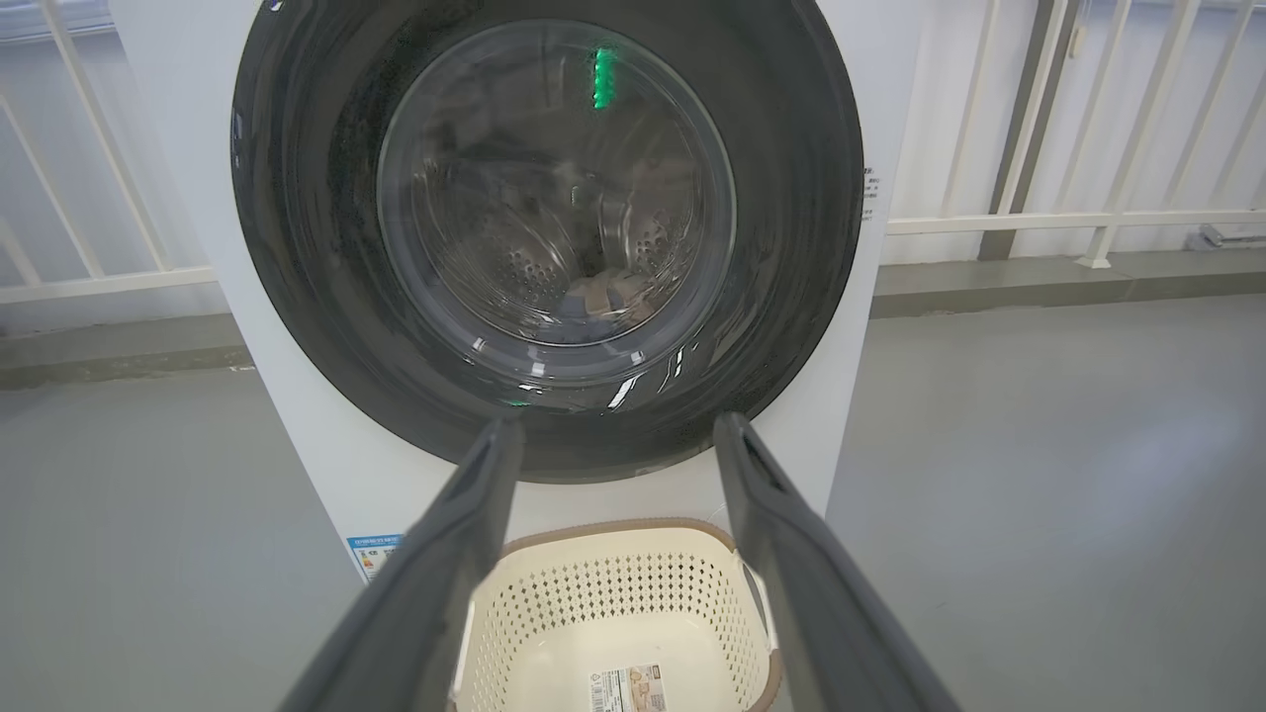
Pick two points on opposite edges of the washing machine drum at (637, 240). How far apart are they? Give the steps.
Real span ≈ 43.9 cm
Endpoints: (246, 240), (856, 240)
Span in the image = 856 − 246 = 610 px
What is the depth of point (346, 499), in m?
0.490
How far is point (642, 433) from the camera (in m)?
0.441
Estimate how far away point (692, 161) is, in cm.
38.3
